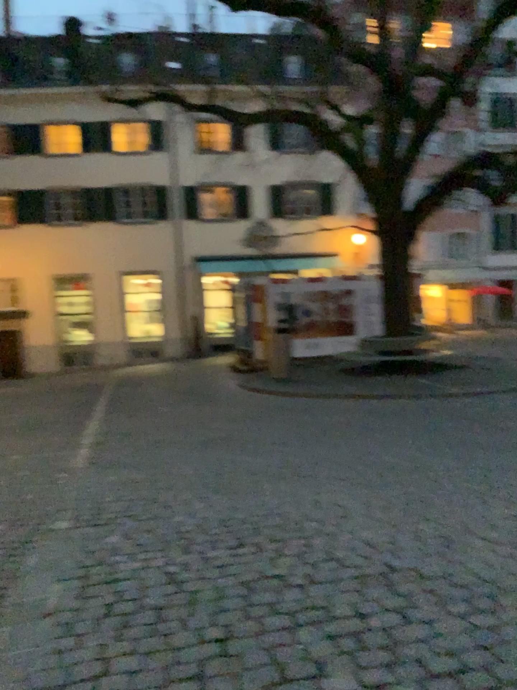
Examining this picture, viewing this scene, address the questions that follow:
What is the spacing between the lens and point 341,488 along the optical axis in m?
4.52

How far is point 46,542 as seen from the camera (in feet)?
12.2

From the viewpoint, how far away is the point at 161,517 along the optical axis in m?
4.05

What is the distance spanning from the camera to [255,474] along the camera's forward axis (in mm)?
4973

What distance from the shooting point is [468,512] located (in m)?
3.88

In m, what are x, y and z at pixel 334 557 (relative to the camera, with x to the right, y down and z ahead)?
(0.43, 1.24, 3.24)

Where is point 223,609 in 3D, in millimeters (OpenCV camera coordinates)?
(-161, 1287, 2730)

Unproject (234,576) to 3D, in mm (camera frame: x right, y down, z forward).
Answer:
(-123, 1272, 3061)

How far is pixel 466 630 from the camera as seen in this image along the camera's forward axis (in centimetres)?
245

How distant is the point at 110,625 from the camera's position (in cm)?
265

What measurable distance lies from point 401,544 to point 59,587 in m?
1.93

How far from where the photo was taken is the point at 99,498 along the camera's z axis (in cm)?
453

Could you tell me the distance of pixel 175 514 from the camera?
409 cm

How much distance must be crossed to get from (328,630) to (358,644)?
157mm
